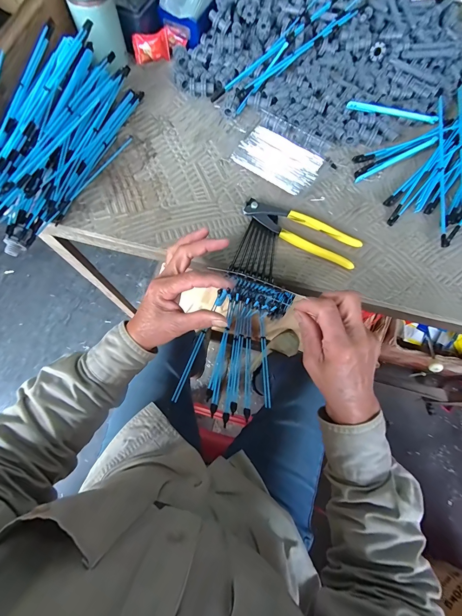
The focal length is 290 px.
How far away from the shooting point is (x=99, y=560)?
19.5 centimetres

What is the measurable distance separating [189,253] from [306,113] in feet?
1.059

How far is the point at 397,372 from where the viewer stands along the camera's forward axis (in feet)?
3.339

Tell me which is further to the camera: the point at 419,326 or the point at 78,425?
the point at 419,326

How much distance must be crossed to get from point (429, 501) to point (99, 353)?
1182 mm

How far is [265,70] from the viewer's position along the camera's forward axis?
1.559ft

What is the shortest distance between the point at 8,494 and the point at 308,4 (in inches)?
31.15

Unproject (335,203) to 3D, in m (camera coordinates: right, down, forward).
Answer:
(0.153, -0.152, 0.425)

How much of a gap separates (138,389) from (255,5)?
68.0 cm

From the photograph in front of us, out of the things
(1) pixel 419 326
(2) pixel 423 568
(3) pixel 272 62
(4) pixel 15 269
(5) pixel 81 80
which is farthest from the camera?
(4) pixel 15 269

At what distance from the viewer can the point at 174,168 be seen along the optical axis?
432 mm

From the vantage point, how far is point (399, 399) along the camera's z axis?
1075 millimetres

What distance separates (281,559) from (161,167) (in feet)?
1.813

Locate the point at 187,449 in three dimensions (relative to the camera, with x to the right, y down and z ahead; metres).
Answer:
(-0.069, 0.223, 0.461)

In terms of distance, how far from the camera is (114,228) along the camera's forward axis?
0.399 m

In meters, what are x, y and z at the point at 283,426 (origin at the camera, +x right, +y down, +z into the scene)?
(0.093, 0.209, 0.514)

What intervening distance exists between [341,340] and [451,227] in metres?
0.287

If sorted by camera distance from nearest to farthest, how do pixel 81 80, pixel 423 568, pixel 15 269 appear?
pixel 423 568 → pixel 81 80 → pixel 15 269

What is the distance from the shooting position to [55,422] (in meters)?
0.301

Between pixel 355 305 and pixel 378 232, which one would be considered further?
pixel 378 232

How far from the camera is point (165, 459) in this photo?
17.33 inches

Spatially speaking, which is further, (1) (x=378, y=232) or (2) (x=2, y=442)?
(1) (x=378, y=232)

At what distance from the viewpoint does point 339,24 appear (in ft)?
1.593
